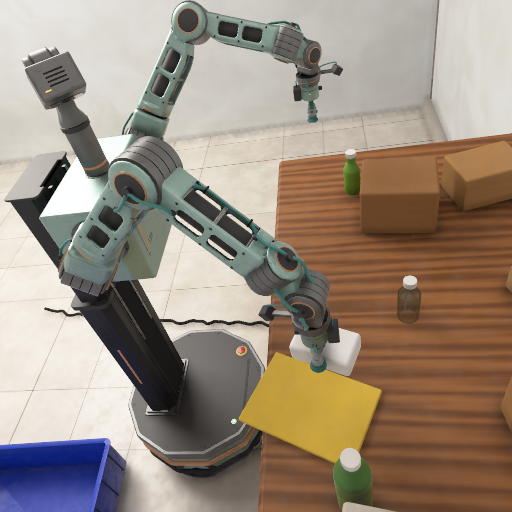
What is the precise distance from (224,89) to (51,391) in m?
2.394

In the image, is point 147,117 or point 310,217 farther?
point 310,217

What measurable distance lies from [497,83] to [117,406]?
2250 mm

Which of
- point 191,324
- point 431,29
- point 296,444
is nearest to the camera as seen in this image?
point 296,444

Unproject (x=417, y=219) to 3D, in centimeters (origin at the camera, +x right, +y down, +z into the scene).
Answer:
(47.6, -10.8, 136.2)

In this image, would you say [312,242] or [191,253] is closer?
[312,242]

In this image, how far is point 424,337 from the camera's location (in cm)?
115.1

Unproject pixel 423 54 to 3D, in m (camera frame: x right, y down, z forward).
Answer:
(1.159, -1.394, 3.196)

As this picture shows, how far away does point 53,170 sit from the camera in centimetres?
125.9

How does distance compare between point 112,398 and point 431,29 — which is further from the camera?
point 431,29

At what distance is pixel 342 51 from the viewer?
3220mm

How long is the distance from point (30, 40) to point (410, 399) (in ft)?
11.625

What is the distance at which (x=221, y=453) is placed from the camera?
1.719 m

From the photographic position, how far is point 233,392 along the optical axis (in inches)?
70.74

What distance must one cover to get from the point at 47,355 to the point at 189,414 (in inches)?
42.95

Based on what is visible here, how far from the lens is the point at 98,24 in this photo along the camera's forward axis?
10.519 ft

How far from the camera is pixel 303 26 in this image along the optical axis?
10.240 ft

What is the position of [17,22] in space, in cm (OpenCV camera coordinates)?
(-167.1, -163.6, 323.5)

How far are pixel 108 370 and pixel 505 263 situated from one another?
72.47 inches

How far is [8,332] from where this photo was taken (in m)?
2.621

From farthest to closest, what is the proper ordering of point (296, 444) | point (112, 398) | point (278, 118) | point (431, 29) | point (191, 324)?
point (278, 118)
point (431, 29)
point (191, 324)
point (112, 398)
point (296, 444)

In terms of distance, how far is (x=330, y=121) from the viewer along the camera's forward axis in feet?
11.759

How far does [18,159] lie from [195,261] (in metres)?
2.355
